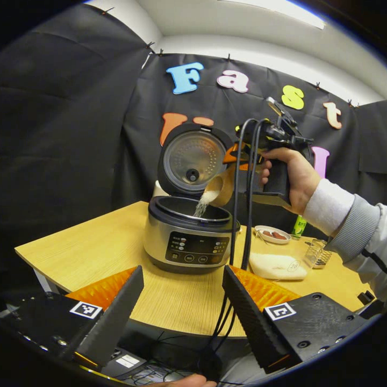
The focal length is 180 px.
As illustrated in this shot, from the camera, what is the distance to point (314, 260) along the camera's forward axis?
0.43 meters

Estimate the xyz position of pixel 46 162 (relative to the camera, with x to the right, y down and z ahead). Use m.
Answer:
(-0.658, -0.160, 0.544)

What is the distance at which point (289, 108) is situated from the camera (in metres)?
0.91

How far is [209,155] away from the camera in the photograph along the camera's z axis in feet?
1.85

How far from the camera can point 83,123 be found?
0.66m

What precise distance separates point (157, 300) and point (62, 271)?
198 mm

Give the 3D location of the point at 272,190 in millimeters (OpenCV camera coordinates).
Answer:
(126, -7, 255)

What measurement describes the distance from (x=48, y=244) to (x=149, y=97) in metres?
1.07

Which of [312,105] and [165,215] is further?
[312,105]

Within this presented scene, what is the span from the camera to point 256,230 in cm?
76.3

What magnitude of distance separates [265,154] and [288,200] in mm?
103

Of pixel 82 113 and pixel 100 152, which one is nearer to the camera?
pixel 82 113

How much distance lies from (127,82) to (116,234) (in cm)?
102.5

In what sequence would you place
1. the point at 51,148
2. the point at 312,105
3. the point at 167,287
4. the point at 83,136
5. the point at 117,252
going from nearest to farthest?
1. the point at 167,287
2. the point at 117,252
3. the point at 51,148
4. the point at 83,136
5. the point at 312,105

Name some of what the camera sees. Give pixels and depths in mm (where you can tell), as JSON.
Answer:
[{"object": "table", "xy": [100, 253], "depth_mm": 345}, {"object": "wooden spoon", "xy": [220, 188]}, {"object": "raised lid", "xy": [191, 159], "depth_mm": 575}, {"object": "open rice cooker", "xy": [188, 236], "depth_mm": 322}, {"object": "chopstick holder", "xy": [320, 254]}]

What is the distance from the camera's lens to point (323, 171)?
888 millimetres

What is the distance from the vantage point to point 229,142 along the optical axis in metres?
0.53

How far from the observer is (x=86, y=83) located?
1.867 feet
